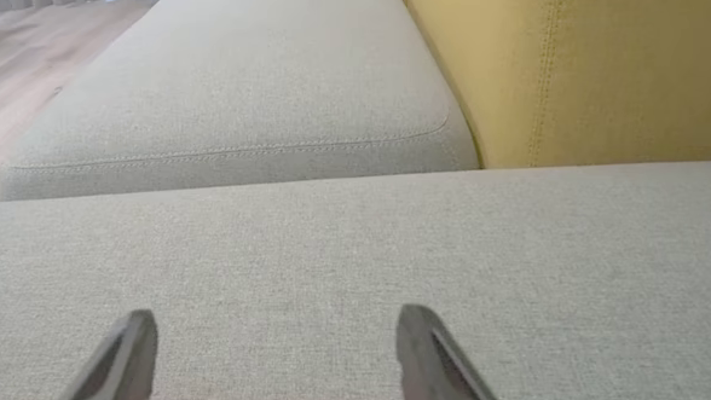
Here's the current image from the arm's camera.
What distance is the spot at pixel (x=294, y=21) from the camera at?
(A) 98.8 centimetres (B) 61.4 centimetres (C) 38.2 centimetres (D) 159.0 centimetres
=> (A)
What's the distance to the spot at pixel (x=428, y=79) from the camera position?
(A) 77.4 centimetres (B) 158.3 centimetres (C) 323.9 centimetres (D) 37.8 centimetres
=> (A)
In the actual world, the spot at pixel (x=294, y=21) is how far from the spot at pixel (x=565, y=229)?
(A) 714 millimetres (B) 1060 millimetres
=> (A)
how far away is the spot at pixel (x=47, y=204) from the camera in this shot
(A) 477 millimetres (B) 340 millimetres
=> (A)
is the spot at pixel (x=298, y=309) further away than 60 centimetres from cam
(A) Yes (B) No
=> (B)
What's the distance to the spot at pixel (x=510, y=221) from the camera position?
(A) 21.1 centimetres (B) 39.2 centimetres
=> (B)
